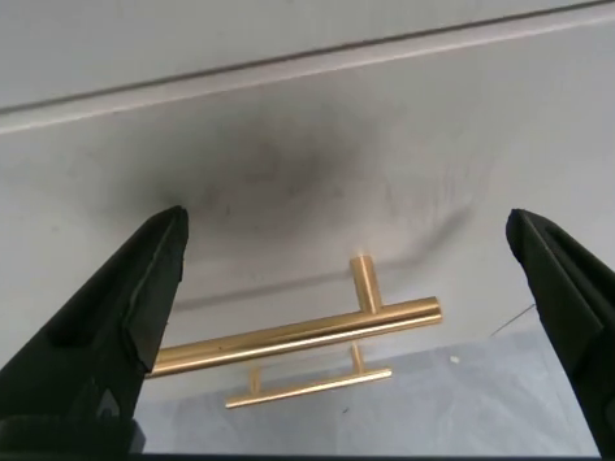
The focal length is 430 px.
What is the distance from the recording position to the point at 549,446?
0.519 m

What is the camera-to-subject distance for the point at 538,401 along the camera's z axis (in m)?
0.541

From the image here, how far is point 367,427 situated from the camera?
0.550m

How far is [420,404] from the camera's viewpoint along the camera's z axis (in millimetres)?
554

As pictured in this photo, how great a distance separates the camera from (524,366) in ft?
1.835

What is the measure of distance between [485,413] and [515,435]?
4.3cm

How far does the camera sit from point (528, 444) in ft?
1.711

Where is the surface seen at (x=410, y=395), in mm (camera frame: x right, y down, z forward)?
(138, 222, 561)

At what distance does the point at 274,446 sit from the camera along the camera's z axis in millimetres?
553

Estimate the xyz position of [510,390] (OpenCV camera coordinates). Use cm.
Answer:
(27.0, 21.3, 55.0)

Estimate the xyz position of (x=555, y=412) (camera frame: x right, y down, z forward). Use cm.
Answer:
(32.3, 23.7, 53.4)

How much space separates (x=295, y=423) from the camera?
0.563m

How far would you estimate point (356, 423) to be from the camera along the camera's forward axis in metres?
0.553
